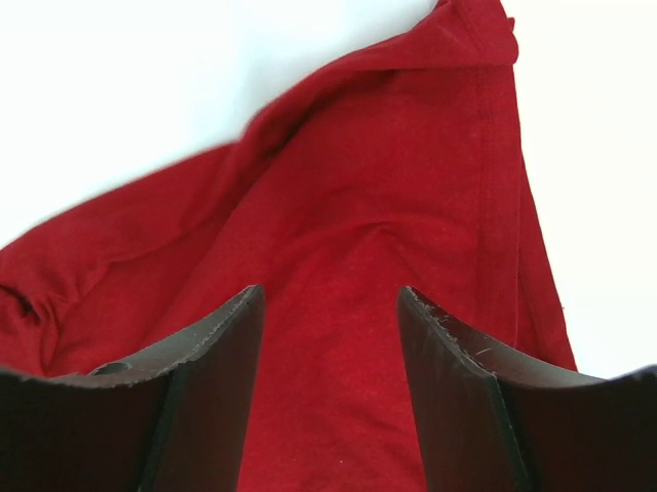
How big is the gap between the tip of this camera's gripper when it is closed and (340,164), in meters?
0.126

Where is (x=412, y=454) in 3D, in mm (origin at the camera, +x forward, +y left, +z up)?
(297, -59, -153)

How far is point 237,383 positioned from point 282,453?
0.227m

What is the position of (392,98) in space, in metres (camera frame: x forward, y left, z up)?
(0.246, -0.037, 0.093)

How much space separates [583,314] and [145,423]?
29.2 cm

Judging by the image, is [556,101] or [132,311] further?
[132,311]

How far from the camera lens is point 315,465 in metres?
0.306

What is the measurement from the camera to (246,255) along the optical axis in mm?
268

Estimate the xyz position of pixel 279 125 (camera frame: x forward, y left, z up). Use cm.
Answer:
(25.8, 3.4, 8.0)

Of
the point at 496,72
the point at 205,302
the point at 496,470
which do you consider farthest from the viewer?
the point at 205,302

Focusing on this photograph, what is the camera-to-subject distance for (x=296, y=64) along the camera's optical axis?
26.3 cm

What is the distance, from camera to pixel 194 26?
0.872ft

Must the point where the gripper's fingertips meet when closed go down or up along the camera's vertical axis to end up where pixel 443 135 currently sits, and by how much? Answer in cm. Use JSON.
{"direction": "up", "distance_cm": 8.8}

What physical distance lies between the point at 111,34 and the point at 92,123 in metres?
0.062

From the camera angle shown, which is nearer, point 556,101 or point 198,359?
point 198,359

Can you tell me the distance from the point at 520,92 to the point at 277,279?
0.200 meters

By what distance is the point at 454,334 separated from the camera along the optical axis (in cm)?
9.6

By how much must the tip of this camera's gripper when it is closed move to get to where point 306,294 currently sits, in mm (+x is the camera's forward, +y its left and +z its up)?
(132, 18, -15)

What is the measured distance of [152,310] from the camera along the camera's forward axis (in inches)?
11.54

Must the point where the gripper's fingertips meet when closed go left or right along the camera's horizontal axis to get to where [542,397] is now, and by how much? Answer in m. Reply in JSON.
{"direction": "right", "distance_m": 0.026}

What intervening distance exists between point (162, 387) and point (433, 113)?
0.756 feet

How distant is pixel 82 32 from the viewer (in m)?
0.272

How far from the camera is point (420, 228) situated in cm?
26.3

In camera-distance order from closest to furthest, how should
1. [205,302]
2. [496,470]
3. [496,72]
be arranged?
1. [496,470]
2. [496,72]
3. [205,302]

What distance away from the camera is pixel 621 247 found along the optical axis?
0.863ft

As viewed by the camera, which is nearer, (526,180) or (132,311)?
(526,180)

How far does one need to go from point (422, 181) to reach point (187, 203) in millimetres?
159
